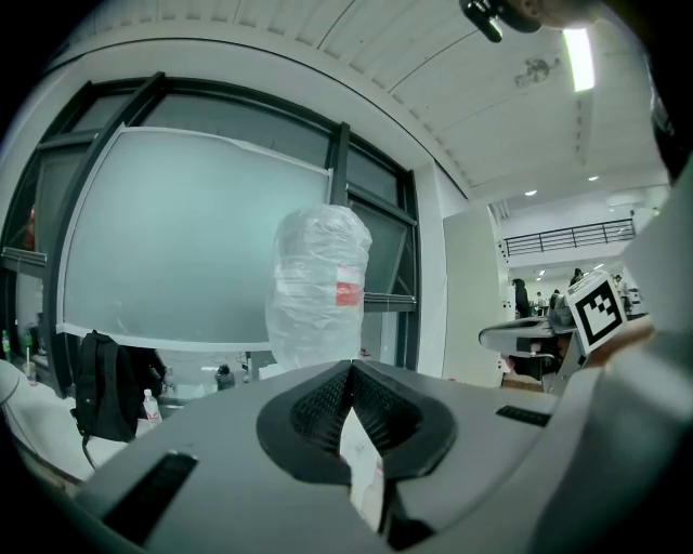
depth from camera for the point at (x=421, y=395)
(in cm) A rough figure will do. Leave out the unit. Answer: 6
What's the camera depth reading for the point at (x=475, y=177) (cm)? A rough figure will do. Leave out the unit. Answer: 186
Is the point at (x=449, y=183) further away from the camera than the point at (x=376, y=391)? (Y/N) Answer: Y
